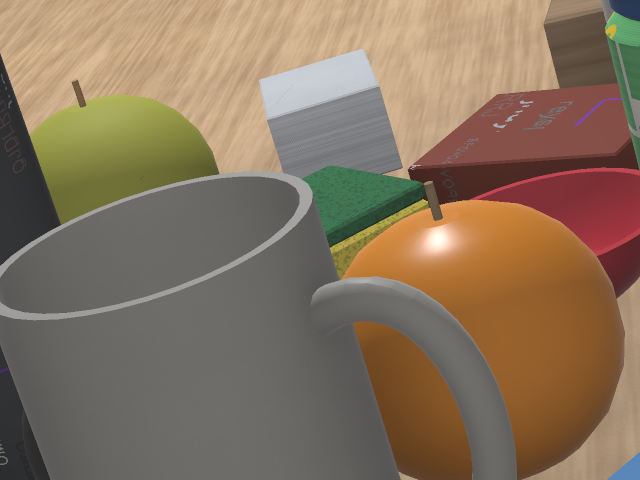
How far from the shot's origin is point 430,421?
1.623 ft

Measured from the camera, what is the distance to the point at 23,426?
1.769ft

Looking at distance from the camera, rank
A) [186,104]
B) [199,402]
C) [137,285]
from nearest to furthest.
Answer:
[199,402] < [137,285] < [186,104]

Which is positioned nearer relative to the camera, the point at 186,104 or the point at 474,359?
the point at 474,359

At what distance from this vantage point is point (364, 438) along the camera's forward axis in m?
0.45

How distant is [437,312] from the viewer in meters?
0.42

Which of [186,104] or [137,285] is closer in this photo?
[137,285]

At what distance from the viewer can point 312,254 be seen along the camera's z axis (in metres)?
0.43

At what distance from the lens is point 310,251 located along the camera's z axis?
435mm

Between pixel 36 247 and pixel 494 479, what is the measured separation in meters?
0.12

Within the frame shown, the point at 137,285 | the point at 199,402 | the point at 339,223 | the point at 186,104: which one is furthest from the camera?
the point at 186,104

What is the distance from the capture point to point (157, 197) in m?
0.48

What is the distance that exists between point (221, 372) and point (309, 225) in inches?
1.56

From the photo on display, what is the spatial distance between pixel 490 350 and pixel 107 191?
0.25 meters

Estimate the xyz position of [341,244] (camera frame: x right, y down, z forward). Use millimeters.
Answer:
(7, 2, 675)

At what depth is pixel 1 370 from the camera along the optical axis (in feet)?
1.94

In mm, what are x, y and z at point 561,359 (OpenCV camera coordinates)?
(60, 30, 493)

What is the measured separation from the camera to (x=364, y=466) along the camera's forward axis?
44.7 cm

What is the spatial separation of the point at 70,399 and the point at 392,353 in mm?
100

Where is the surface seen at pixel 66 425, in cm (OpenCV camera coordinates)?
(-5.5, 4.0, 43.1)

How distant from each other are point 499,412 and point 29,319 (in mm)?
102

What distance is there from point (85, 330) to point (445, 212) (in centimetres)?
13.3

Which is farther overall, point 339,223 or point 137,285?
point 339,223
